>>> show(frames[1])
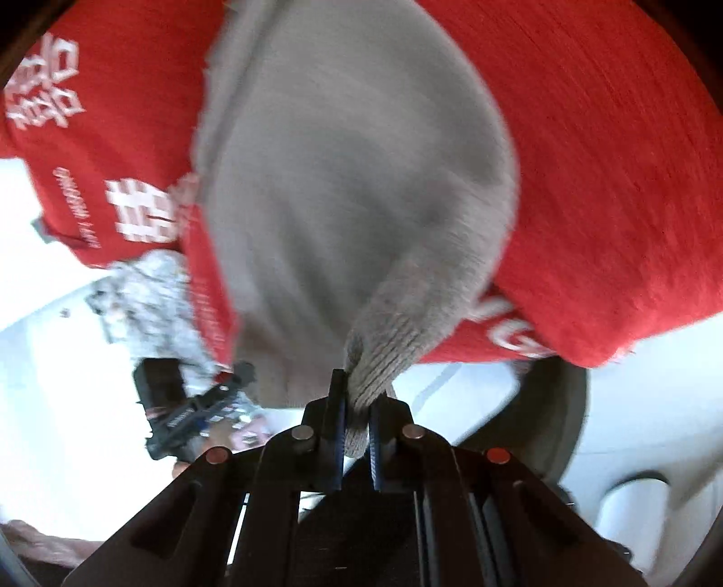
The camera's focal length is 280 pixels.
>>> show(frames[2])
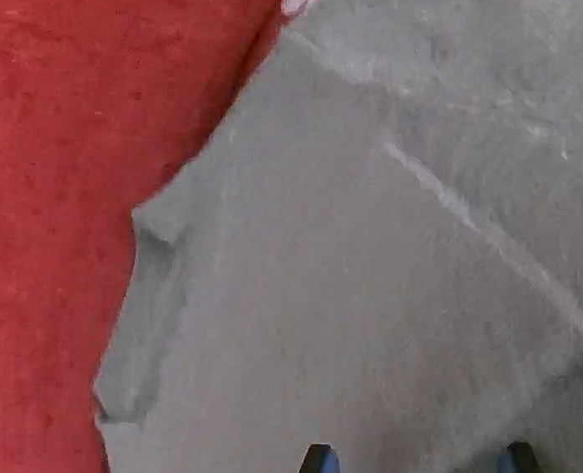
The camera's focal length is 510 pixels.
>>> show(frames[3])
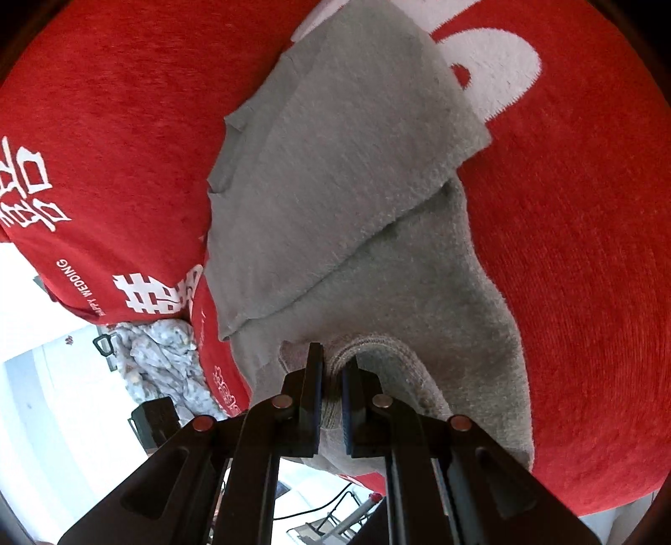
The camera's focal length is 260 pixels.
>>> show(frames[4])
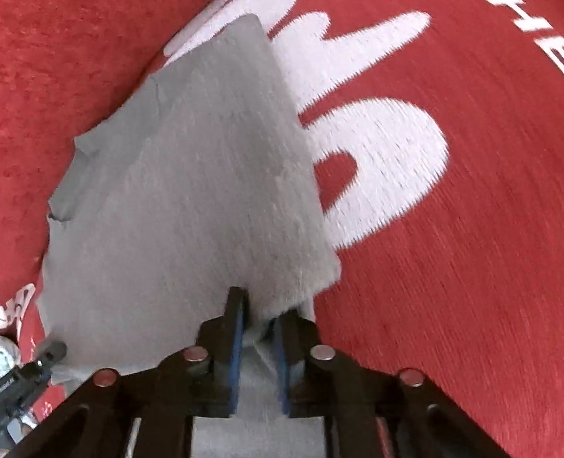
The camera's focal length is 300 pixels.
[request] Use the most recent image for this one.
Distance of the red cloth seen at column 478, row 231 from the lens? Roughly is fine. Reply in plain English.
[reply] Somewhere near 10cm.
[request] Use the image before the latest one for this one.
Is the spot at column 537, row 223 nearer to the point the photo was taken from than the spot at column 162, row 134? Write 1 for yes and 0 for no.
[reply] 1
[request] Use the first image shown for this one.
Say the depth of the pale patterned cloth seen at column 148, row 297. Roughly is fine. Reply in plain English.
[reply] The camera is 85cm from the pale patterned cloth seen at column 148, row 297.
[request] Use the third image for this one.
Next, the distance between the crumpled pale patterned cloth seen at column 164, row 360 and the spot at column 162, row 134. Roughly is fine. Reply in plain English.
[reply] It comes to 93cm.
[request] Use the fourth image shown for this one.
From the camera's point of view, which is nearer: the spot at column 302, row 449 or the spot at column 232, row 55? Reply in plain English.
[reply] The spot at column 302, row 449.
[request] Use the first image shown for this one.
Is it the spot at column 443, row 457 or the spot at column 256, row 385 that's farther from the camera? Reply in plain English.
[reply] The spot at column 256, row 385, by depth.
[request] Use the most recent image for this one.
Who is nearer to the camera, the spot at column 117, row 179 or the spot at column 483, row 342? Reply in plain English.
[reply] Pretty sure it's the spot at column 483, row 342.
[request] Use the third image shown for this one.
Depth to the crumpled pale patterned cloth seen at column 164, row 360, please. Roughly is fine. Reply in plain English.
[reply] 86cm from the camera.
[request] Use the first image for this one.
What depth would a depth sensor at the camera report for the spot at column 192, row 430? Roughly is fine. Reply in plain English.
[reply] 24cm.
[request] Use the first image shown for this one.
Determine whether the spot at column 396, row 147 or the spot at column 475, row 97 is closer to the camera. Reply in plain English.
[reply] The spot at column 475, row 97 sits closer.
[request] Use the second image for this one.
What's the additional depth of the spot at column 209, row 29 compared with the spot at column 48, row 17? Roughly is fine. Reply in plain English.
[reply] 6cm behind.
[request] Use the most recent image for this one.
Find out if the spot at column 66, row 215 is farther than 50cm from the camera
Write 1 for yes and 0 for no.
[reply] 0
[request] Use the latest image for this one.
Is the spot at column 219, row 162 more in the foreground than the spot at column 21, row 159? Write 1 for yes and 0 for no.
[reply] 1
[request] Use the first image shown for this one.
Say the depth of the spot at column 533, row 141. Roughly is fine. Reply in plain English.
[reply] It's 7cm away.
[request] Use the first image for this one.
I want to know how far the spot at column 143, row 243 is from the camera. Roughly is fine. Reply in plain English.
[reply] That's 77cm.
